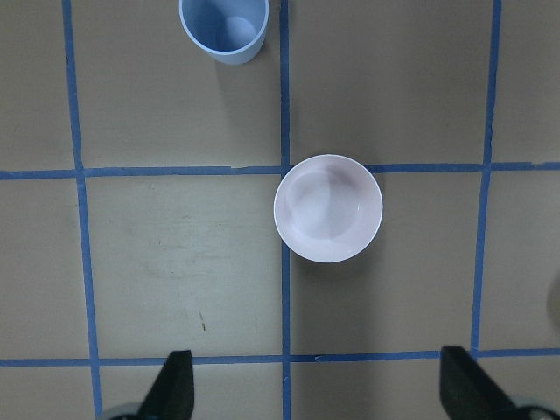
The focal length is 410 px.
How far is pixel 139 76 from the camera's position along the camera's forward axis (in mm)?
451

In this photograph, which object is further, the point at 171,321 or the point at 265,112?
the point at 171,321

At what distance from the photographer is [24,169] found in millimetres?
467

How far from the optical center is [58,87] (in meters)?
0.451

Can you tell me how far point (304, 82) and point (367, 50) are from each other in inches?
3.05

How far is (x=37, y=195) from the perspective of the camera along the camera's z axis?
47.3 cm

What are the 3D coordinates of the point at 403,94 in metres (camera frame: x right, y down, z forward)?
(0.132, -0.130, 0.461)

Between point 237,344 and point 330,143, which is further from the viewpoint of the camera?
point 237,344

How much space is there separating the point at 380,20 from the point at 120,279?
1.385 feet

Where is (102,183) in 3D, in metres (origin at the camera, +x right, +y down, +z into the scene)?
(-0.213, -0.030, 0.472)

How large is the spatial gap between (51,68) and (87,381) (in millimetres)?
379

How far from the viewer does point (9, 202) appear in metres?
0.473

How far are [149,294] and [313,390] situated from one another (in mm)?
241

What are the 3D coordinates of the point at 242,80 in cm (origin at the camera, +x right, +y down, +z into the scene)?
(-4.9, -14.3, 45.5)

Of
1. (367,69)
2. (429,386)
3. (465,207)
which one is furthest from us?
(429,386)

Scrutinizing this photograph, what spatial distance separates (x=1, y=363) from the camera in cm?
50.8

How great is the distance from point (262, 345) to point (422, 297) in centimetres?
20.7

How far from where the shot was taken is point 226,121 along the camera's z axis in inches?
18.22

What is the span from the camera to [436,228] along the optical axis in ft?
1.609

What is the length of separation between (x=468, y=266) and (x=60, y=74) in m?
0.521

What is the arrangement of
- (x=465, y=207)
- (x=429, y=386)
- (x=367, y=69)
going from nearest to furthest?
(x=367, y=69) → (x=465, y=207) → (x=429, y=386)

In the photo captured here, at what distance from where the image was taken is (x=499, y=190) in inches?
19.03
